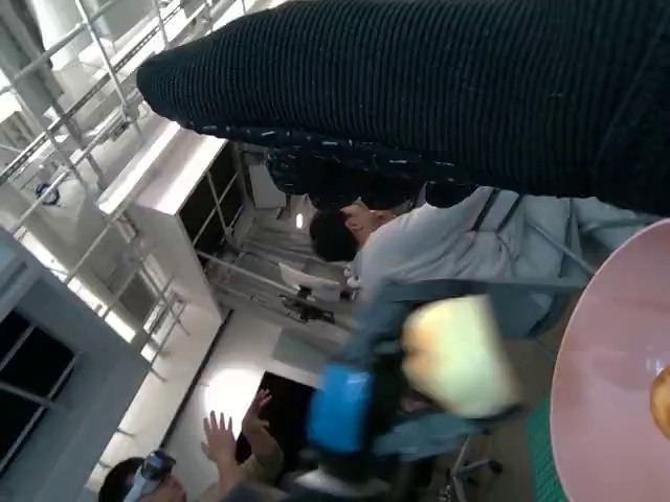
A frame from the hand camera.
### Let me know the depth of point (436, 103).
Approx. 7.2 cm

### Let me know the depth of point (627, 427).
Approx. 28.1 cm

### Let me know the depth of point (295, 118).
Approx. 8.0 cm

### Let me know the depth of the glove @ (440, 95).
Approx. 7.1 cm

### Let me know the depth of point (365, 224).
Approx. 123.1 cm

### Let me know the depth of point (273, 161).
Approx. 10.3 cm

